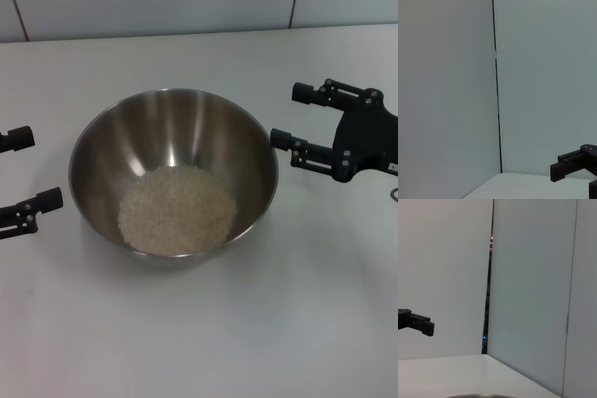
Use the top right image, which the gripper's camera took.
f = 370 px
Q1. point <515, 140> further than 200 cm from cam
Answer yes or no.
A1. No.

